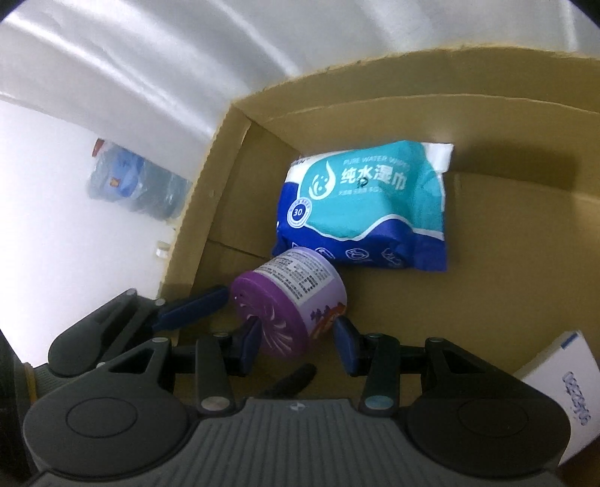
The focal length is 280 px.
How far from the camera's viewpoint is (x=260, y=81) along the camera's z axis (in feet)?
1.134

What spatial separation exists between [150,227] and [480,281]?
1.158 metres

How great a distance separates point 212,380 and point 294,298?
0.245 ft

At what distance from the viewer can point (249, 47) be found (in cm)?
29.8

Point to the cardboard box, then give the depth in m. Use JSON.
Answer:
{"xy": [210, 195], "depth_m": 0.199}

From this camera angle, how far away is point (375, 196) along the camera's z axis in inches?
5.55

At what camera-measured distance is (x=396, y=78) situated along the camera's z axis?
113mm

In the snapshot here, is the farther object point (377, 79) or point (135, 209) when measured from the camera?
point (135, 209)

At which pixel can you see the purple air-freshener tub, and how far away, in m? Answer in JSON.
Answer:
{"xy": [296, 305], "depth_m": 0.134}

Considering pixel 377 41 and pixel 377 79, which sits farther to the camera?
pixel 377 41

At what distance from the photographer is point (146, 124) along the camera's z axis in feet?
1.385

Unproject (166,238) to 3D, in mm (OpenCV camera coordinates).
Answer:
(-577, -65, 1115)

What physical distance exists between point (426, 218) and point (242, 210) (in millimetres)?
141

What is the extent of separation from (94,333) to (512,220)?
27.2 centimetres

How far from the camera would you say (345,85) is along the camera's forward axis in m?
0.135

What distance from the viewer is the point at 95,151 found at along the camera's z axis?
2.319ft

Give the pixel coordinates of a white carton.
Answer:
[558, 390]

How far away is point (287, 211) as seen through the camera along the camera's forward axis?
18.3cm

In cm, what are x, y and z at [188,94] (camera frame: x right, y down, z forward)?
(-16.2, -23.2, 33.7)
